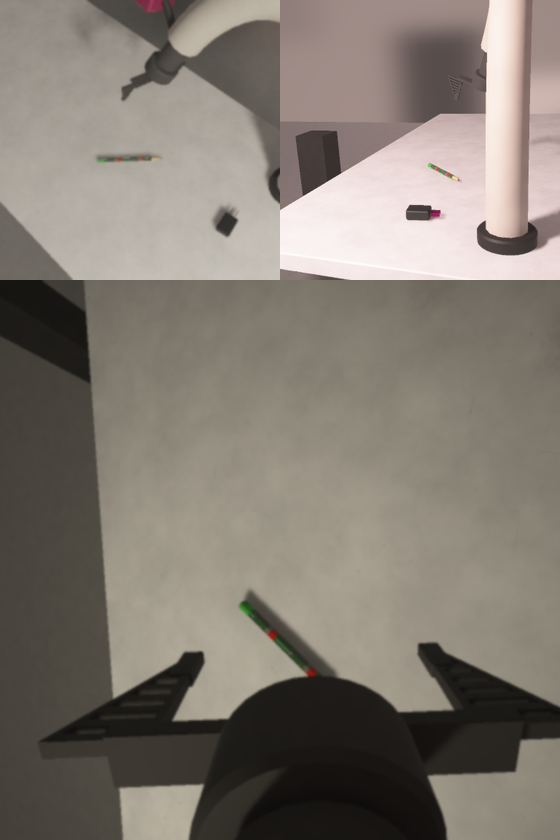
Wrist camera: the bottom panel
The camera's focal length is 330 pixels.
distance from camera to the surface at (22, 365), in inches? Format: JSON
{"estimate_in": 72.9}
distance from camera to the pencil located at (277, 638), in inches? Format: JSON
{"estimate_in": 12.7}
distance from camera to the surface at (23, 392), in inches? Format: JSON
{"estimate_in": 72.6}
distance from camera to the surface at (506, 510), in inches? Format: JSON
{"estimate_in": 9.7}
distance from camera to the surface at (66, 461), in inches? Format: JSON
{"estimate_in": 66.4}
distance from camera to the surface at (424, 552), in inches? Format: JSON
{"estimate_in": 10.7}
